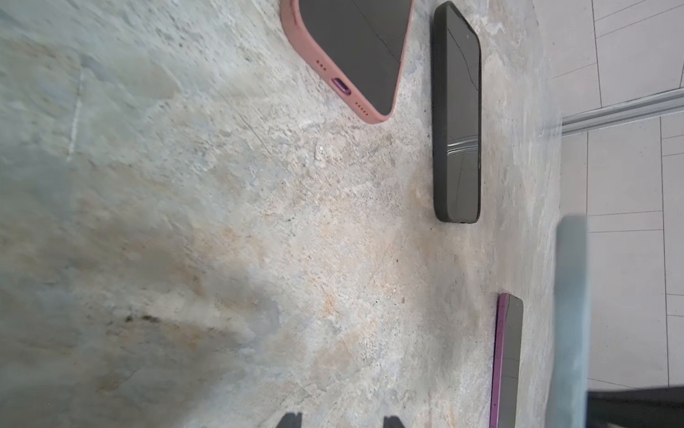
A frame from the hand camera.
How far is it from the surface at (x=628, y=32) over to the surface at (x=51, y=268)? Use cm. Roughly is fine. 83 cm
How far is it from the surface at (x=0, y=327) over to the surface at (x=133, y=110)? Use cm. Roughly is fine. 6 cm
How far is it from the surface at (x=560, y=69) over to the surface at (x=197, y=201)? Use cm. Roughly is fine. 80 cm
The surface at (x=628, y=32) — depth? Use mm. 582 mm
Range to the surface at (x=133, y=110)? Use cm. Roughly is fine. 9 cm
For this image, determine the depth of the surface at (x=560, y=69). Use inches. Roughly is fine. 26 in
